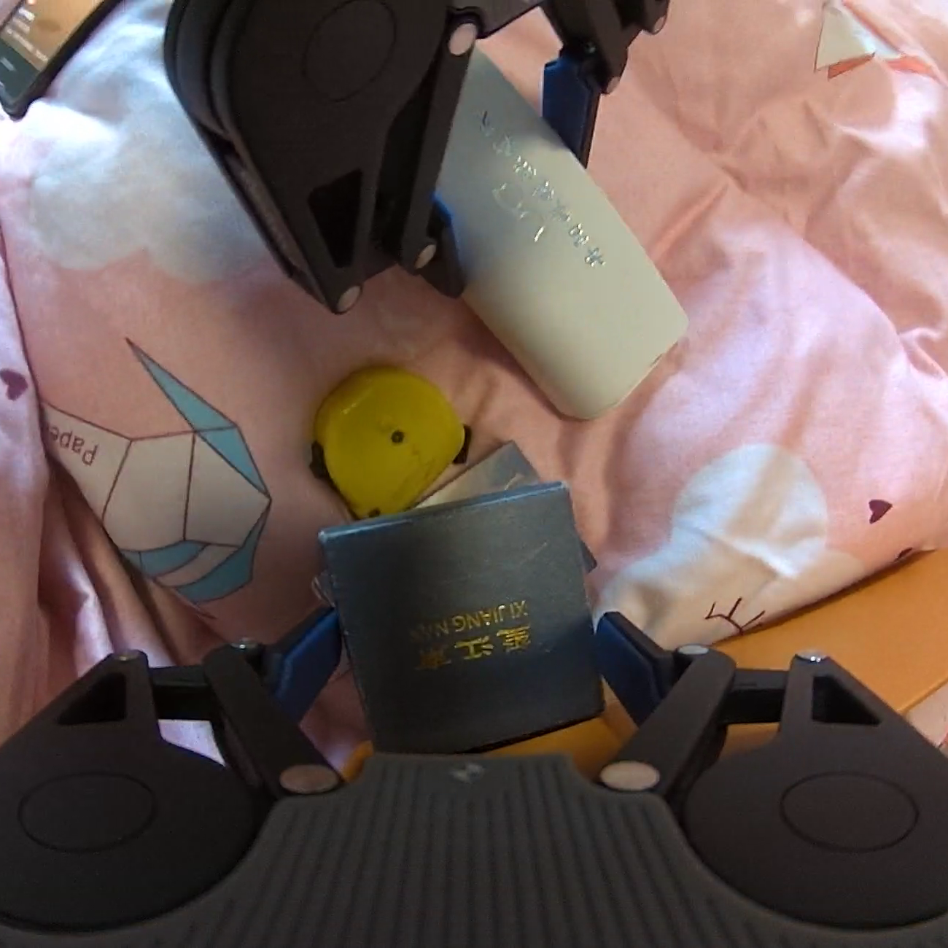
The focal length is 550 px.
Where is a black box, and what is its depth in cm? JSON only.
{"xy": [461, 604], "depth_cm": 12.9}
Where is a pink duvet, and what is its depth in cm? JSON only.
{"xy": [842, 182], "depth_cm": 19.6}
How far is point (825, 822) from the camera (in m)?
0.043
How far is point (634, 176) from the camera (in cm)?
19.6
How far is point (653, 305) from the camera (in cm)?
18.3
